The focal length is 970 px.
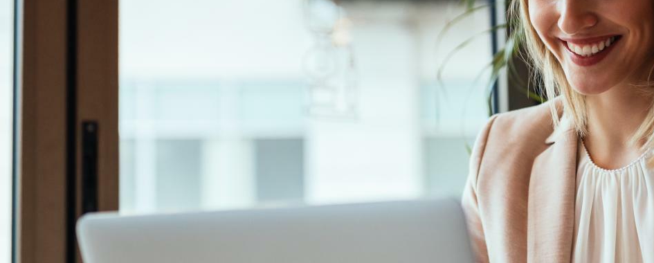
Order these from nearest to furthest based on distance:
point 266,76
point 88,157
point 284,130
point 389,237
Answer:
point 389,237 < point 88,157 < point 266,76 < point 284,130

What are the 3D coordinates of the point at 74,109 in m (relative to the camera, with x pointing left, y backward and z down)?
(0.46, -1.82, -0.04)

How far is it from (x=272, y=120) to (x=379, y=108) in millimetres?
429

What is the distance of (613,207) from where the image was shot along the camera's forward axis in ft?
3.83

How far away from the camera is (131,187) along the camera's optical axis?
2115 mm

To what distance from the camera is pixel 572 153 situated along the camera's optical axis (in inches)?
47.5

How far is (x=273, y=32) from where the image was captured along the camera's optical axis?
2.90 metres

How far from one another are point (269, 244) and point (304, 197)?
2899 millimetres

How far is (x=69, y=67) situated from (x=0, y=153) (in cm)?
22

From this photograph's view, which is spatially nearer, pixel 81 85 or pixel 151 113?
pixel 81 85

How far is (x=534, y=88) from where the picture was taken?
190 cm

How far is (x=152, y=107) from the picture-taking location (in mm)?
2583

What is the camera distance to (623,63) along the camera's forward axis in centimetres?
113

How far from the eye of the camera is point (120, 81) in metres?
1.84

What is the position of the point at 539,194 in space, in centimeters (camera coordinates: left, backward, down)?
(-27, -120, 8)

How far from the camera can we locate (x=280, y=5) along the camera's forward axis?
2.87 metres

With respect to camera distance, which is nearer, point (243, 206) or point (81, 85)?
point (243, 206)

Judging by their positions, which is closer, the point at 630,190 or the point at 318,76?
the point at 630,190

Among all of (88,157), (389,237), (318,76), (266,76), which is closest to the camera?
(389,237)

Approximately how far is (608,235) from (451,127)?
1728 mm

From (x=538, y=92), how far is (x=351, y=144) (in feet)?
4.25

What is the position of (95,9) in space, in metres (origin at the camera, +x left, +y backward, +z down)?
(0.42, -1.82, -0.23)

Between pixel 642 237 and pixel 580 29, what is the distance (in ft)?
0.87
